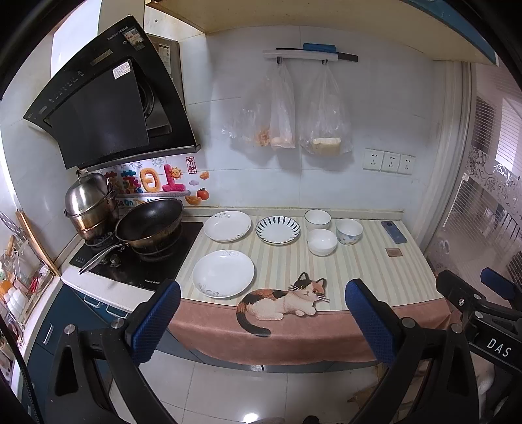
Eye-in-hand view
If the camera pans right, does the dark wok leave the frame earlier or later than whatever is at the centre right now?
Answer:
earlier
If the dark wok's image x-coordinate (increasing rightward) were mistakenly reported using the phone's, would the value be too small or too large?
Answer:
too large
